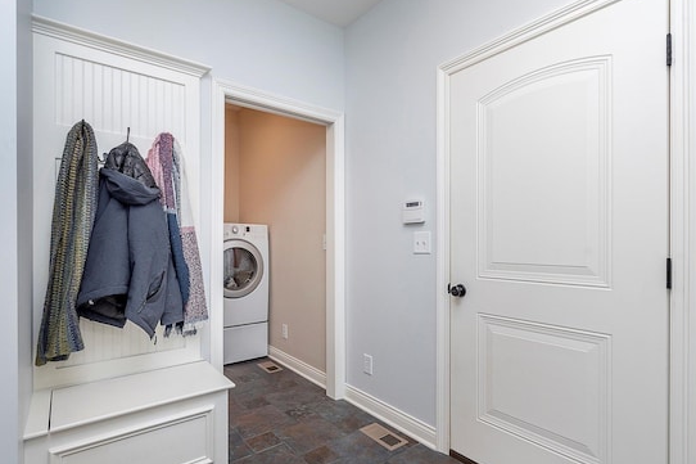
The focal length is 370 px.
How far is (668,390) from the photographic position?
120 cm

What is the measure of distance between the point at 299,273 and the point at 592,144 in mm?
2352

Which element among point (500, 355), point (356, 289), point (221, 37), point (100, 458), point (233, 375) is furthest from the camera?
point (233, 375)

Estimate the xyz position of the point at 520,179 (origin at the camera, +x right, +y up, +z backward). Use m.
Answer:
(0.75, 0.23, -1.61)

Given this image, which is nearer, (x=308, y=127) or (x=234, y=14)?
(x=234, y=14)

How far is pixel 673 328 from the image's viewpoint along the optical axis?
3.88 feet

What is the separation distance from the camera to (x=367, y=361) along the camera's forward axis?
2.45m

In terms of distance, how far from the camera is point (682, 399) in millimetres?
1158

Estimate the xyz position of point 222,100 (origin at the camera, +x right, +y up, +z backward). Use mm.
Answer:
(-710, 745, -2157)

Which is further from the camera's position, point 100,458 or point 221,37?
point 221,37

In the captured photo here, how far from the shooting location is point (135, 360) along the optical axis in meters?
1.85

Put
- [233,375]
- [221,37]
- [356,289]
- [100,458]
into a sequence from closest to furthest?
[100,458], [221,37], [356,289], [233,375]

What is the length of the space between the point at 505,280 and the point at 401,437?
1.11m

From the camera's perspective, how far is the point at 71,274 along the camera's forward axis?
1.55m

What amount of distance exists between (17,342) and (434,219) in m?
1.74

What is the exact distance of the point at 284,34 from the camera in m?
2.42

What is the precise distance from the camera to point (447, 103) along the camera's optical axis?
1933 mm

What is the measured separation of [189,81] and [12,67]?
3.08 feet

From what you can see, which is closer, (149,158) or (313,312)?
(149,158)

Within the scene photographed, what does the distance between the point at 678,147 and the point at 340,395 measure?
229 centimetres

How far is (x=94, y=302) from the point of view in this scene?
5.27 feet

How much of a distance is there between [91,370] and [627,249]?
2.29 meters

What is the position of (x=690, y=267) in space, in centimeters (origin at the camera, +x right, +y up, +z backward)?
(108, -11, -115)
